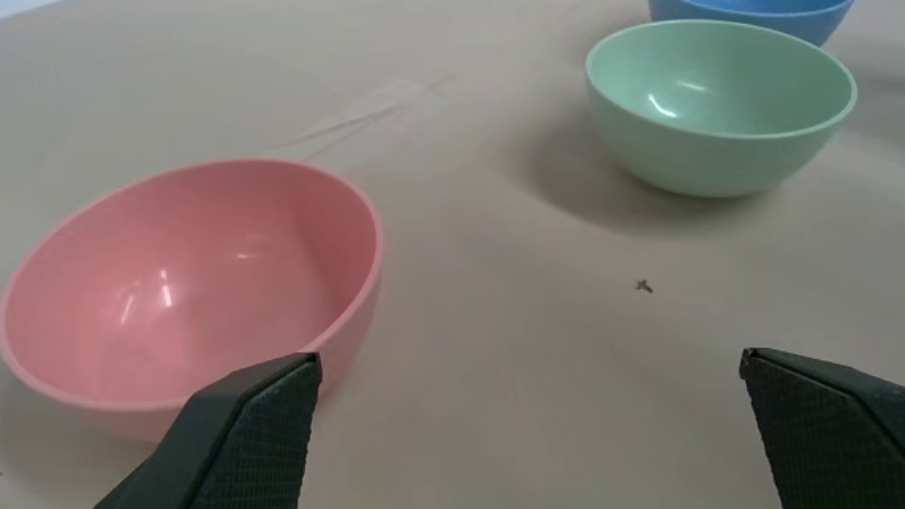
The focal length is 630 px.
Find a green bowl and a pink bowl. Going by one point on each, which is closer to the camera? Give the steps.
Green bowl: at (708, 108), depth ≈ 37.0 cm
Pink bowl: at (206, 271), depth ≈ 28.4 cm
Comparison: 28.4 < 37.0
Answer: pink bowl
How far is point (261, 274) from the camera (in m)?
0.28
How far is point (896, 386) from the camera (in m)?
0.08
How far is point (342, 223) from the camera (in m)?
0.27
